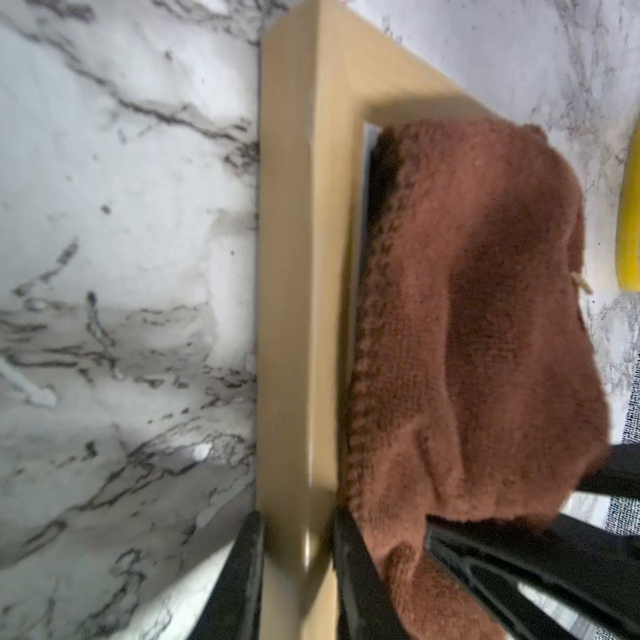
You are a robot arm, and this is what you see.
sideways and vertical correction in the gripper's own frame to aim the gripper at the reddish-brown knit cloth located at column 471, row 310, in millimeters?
48 mm right, 49 mm up.
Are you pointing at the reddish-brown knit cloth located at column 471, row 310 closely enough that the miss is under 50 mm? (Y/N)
N
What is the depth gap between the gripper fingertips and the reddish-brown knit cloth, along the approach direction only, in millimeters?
23 mm forward.
